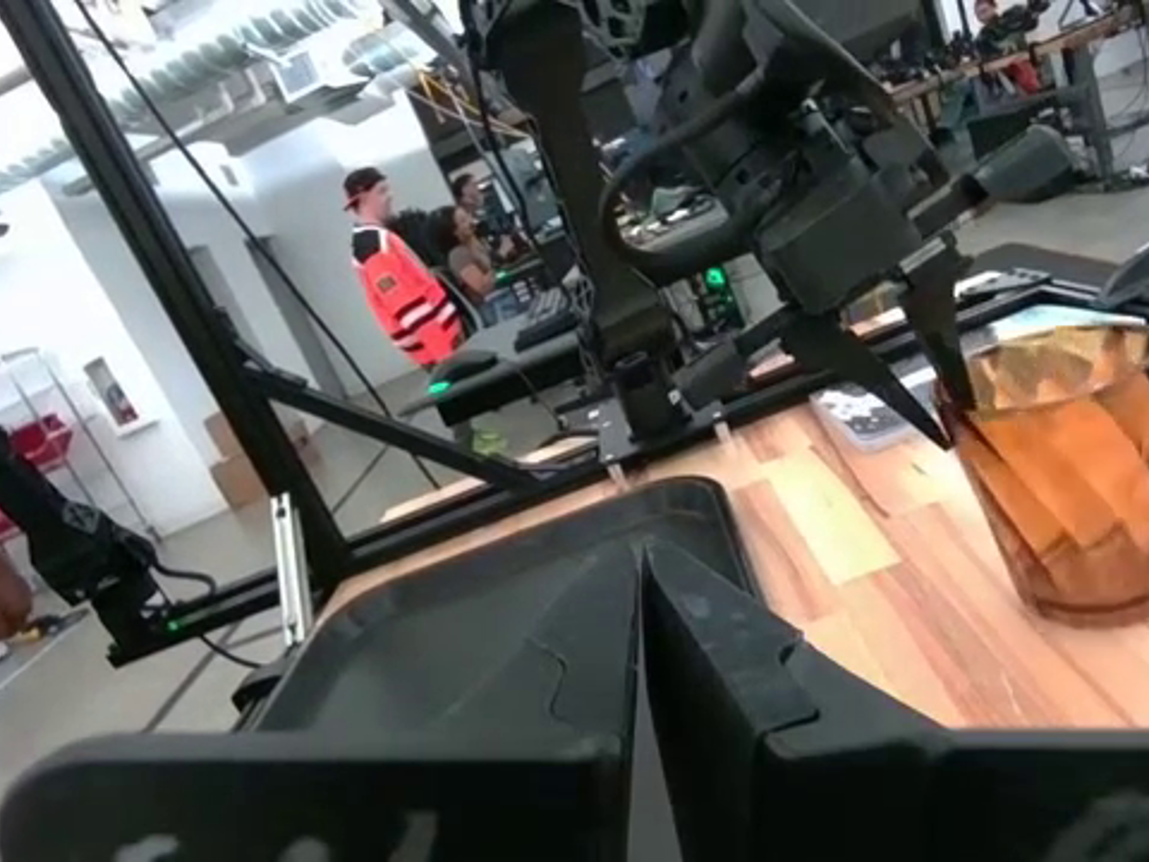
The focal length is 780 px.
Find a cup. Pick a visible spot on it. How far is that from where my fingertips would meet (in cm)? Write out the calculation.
Where the fingertips would meet: pixel (645, 565), depth ~ 10.9 cm
Cup: pixel (1064, 439), depth ~ 30.1 cm
Forward = object depth - fingertip depth = 30.1 - 10.9 = 19.2 cm
Right of the fingertips ~ 18.4 cm
Down from the fingertips ~ -1.6 cm
Total distance = sqrt(forward**2 + right**2 + down**2) = sqrt(19.2**2 + 18.4**2 + (-1.6)**2) = 26.6 cm
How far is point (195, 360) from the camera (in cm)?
71.4
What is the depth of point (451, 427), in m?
1.230
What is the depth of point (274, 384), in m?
0.732
